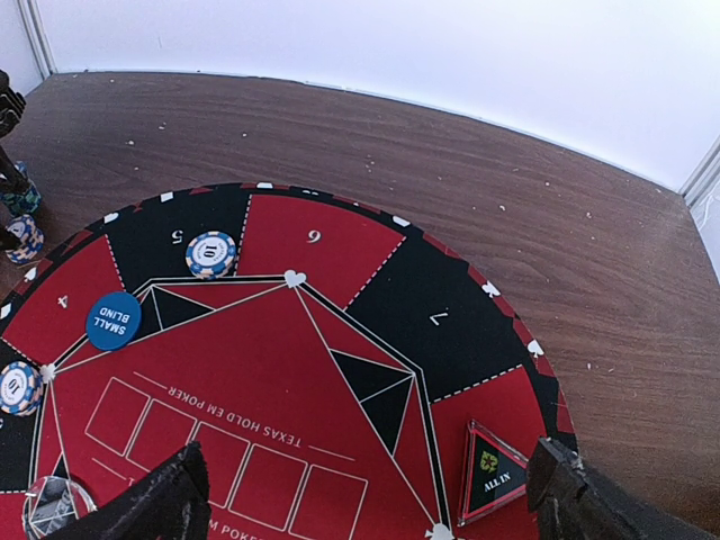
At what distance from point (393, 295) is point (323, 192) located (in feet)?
0.39

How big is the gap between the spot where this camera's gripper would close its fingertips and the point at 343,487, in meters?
0.13

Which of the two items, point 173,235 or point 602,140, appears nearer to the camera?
point 173,235

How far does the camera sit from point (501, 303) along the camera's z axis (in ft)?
0.94

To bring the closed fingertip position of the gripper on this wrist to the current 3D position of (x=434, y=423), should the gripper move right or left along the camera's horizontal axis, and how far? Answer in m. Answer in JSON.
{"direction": "right", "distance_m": 0.042}

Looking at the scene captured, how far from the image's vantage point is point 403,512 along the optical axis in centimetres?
19.2

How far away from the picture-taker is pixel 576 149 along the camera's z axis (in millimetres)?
456

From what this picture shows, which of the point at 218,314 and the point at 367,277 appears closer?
the point at 218,314

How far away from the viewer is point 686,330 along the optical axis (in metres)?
0.29

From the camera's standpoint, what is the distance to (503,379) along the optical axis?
250 mm

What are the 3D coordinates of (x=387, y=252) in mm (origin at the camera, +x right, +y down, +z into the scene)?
(17, -11, 305)

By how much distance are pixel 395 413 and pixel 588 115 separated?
45.9 centimetres

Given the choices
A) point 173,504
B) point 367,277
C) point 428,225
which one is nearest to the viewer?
point 173,504

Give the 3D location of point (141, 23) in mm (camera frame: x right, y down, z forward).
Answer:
(-350, -380, 439)

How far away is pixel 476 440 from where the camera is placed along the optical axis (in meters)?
0.22

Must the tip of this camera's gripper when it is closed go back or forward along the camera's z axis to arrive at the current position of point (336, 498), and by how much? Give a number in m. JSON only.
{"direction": "forward", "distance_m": 0.102}

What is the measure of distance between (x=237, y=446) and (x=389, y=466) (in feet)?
0.30

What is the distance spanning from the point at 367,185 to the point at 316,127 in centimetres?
10.7

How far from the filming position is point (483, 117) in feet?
1.54

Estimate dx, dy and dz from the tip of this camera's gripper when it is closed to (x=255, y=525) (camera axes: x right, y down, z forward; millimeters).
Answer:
(-65, 94, 86)

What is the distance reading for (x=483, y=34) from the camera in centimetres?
39.0

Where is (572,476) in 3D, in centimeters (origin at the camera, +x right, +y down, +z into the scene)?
(4.8, 4.8, 7.0)

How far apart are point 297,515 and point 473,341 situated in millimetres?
167

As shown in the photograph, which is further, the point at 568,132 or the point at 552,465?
the point at 568,132

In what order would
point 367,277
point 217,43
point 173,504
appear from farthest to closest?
1. point 217,43
2. point 367,277
3. point 173,504

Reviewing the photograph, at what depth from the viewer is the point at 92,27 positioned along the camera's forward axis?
44.4cm

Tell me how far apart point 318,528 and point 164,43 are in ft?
2.10
